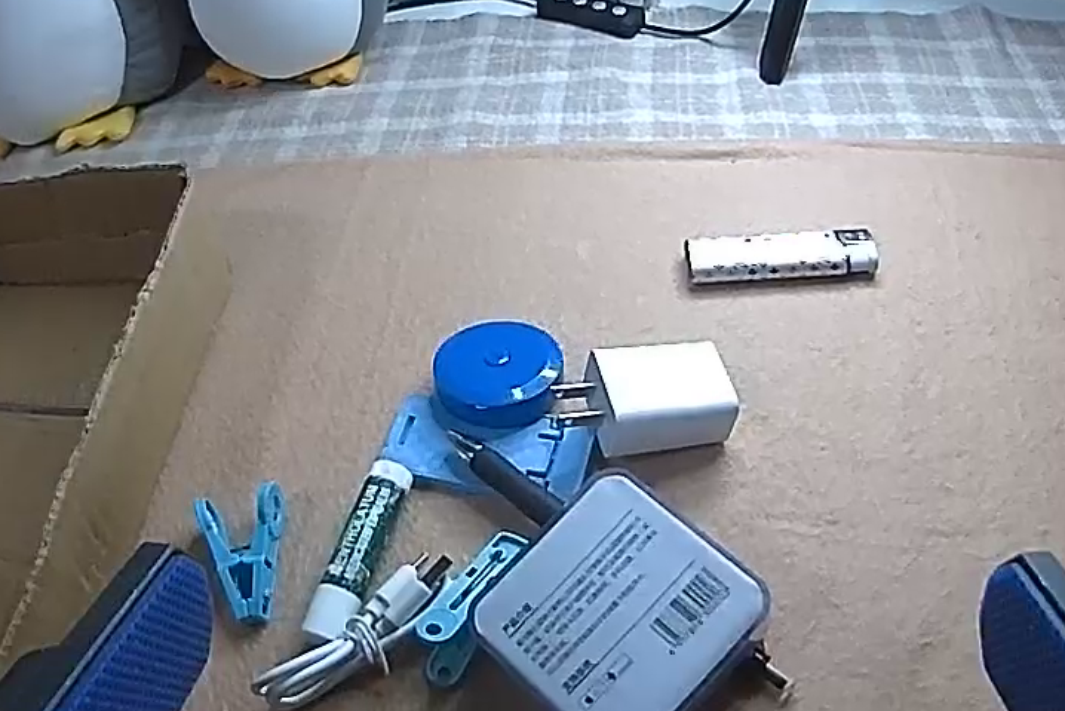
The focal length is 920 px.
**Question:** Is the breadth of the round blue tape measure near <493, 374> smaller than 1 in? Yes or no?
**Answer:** No

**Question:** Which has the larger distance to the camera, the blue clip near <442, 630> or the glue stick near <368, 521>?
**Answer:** glue stick

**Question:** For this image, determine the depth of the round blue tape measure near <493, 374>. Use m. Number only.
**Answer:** 0.337

